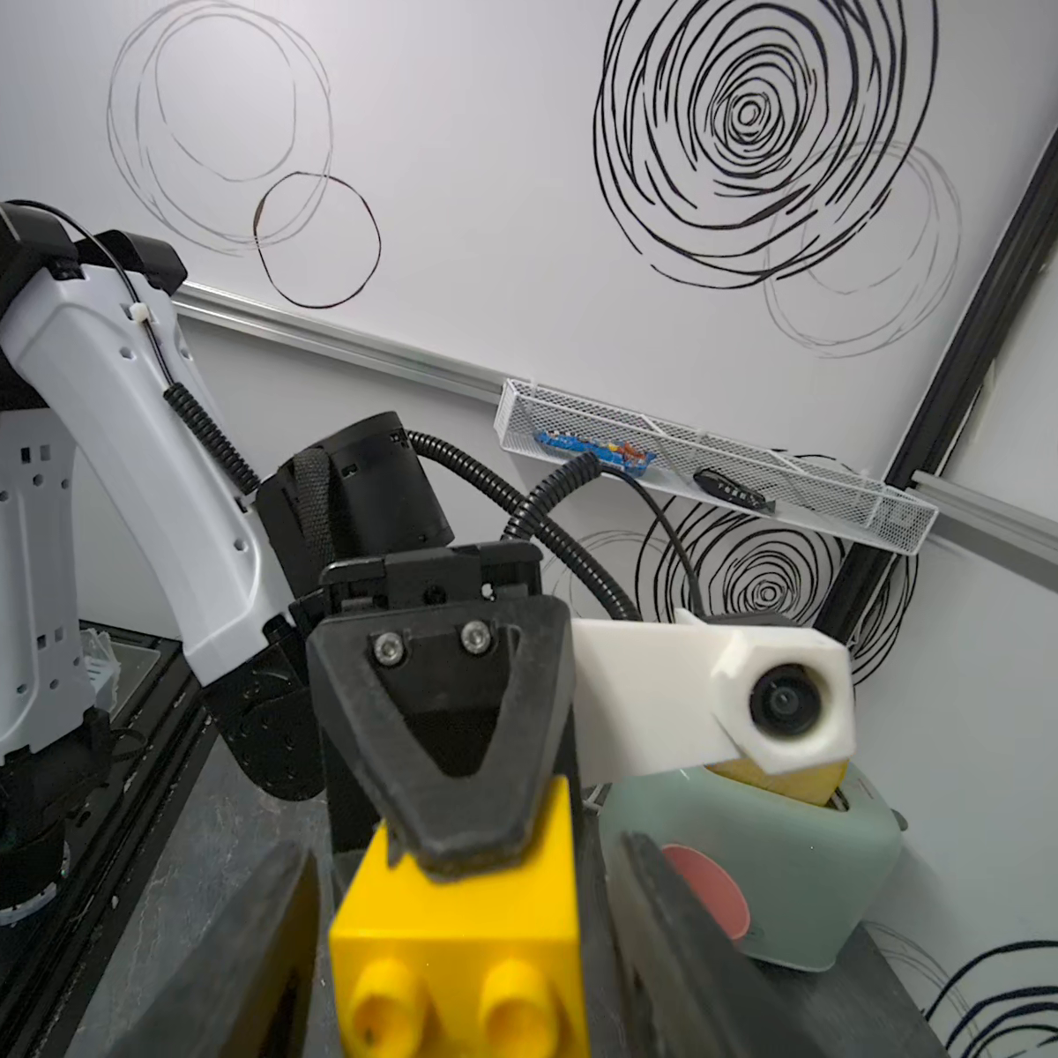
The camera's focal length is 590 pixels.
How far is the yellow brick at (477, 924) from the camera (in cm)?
7.3
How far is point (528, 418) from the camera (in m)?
0.57
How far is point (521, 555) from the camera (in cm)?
17.1
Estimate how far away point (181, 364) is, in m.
0.28
